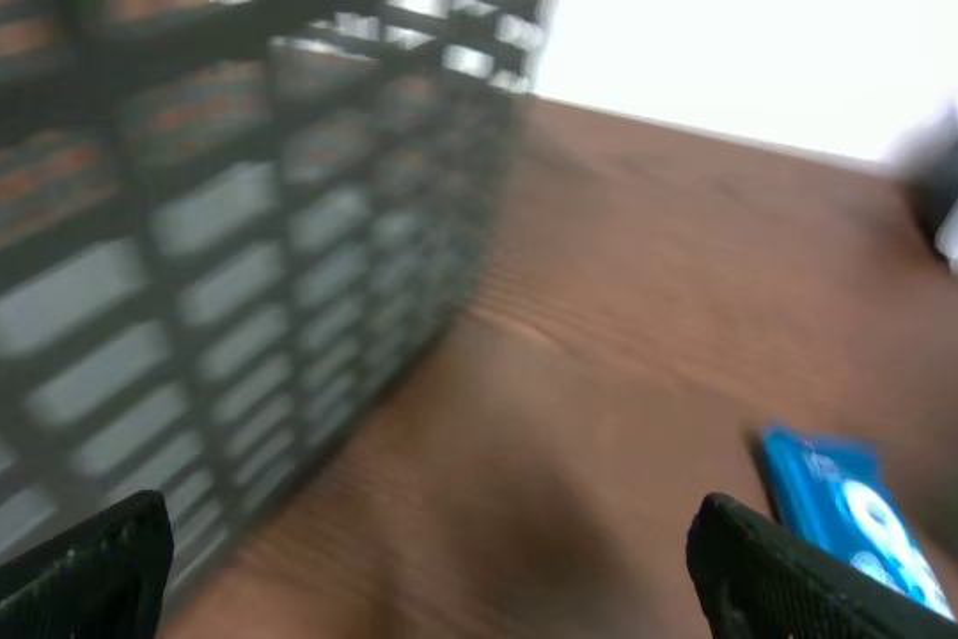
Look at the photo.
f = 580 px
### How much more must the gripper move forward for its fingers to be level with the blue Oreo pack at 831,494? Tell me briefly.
About 0.13 m along the axis.

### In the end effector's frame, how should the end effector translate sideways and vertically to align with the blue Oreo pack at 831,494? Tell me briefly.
Shift 0.18 m right and 0.11 m down.

